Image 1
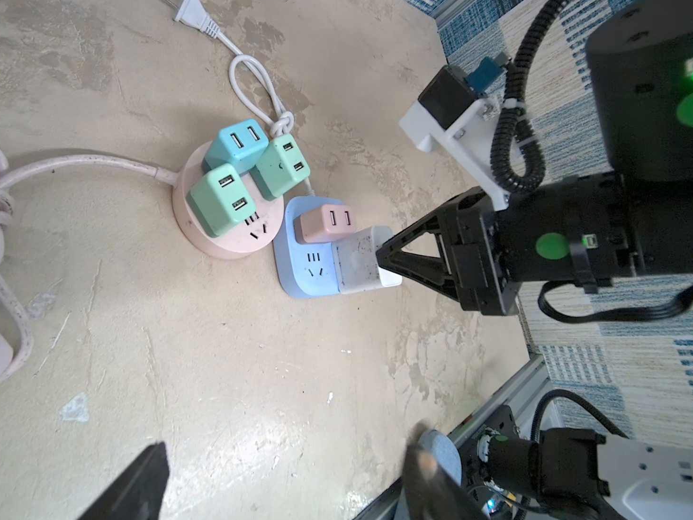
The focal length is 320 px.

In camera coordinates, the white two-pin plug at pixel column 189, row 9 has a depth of 28.7 centimeters.
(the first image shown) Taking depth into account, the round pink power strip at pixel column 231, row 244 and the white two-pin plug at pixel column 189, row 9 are 23.5 centimeters apart.
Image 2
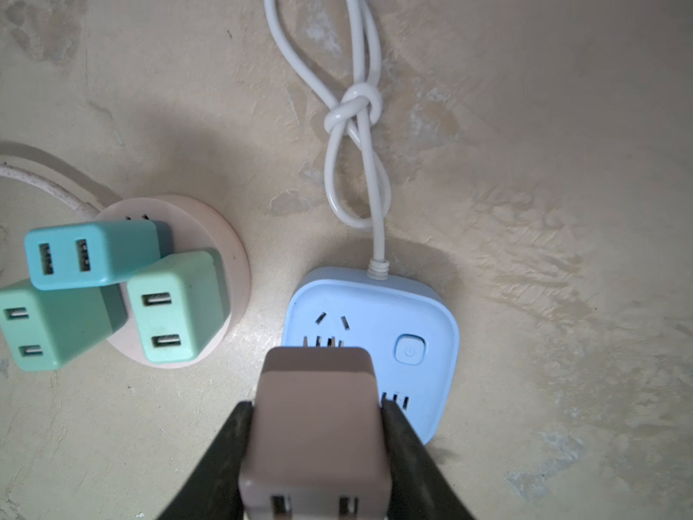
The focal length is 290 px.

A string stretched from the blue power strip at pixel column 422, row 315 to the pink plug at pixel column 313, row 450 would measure 9.7 centimeters.
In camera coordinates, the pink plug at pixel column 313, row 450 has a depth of 7.9 centimeters.
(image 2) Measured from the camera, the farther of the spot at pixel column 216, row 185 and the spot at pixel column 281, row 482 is the spot at pixel column 216, row 185.
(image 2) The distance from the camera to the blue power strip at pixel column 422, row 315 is 16.1 centimeters.
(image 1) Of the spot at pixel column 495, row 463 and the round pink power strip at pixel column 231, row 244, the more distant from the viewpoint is the spot at pixel column 495, row 463.
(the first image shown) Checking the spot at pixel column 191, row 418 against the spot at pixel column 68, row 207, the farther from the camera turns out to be the spot at pixel column 191, row 418.
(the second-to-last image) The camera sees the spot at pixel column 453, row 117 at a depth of 22.5 centimeters.
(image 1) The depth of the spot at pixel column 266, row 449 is 28.1 centimeters.
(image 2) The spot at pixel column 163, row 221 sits 15.2 centimeters from the camera.
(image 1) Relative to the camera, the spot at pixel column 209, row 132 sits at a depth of 29.3 centimeters.
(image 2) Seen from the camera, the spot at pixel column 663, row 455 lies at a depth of 21.3 centimeters.
